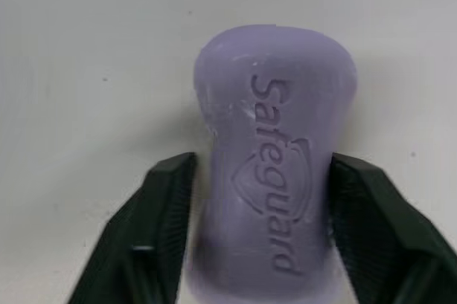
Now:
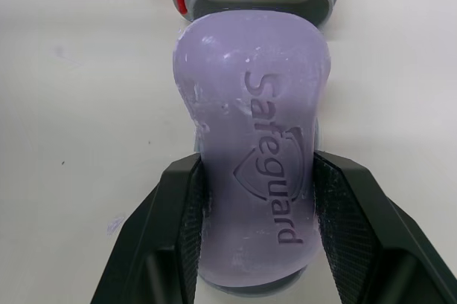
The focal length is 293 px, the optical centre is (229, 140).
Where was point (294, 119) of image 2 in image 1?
moved
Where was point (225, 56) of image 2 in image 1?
moved
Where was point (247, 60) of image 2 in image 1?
moved
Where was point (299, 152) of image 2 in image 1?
moved
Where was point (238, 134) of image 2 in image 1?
moved
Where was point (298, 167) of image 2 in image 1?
moved
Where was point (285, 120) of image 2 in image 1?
moved
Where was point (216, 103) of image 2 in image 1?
moved
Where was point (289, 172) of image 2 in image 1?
moved
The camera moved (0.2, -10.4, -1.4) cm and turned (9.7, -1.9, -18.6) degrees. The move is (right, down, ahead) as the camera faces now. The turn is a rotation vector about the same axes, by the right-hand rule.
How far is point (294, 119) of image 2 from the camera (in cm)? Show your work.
In image 1: it moved, so can't triangulate
Estimated depth ≈ 8.5 cm
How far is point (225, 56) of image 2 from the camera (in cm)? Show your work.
In image 1: it moved, so can't triangulate
Estimated depth ≈ 8.2 cm
